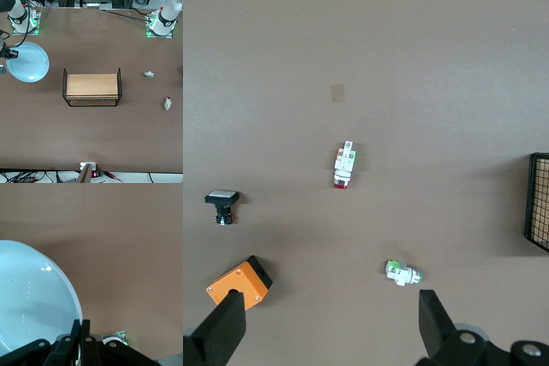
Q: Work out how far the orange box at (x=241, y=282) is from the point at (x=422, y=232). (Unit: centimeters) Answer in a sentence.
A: The Euclidean distance from the orange box at (x=241, y=282) to the point at (x=422, y=232) measures 33.7cm.
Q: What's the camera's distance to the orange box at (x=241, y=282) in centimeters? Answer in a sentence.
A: The orange box at (x=241, y=282) appears at a camera distance of 50.4cm.
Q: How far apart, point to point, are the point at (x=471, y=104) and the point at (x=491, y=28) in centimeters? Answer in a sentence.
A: Measured point to point, the point at (x=471, y=104) and the point at (x=491, y=28) are 12.7cm apart.
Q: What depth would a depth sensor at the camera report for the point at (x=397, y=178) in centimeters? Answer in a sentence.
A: From the viewpoint of this photo, the point at (x=397, y=178) is 54.2cm away.
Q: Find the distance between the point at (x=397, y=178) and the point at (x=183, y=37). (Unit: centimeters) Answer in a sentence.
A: The point at (x=183, y=37) lies at a distance from the point at (x=397, y=178) of about 45.1cm.
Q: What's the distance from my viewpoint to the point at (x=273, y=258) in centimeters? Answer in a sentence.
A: The scene depth at the point at (x=273, y=258) is 56.5cm.
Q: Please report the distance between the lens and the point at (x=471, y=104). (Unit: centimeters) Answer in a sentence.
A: The distance from the camera to the point at (x=471, y=104) is 52.2cm.
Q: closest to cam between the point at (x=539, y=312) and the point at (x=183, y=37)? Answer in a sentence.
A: The nearer to the camera, of the point at (x=539, y=312) and the point at (x=183, y=37), is the point at (x=183, y=37).
